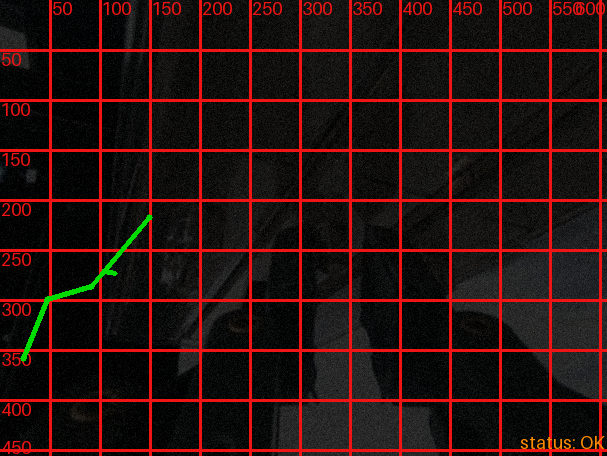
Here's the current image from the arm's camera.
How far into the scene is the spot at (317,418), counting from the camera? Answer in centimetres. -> about 20.7 centimetres
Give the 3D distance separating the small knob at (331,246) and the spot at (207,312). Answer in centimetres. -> about 8.7 centimetres
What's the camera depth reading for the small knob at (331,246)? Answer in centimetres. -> about 8.8 centimetres
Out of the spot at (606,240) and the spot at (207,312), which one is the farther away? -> the spot at (207,312)
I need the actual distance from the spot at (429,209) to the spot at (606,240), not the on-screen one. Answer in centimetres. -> about 4.4 centimetres
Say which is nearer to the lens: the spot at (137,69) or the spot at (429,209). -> the spot at (137,69)
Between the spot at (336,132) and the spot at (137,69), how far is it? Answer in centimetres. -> about 2.9 centimetres
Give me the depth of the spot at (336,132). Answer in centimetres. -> about 6.4 centimetres
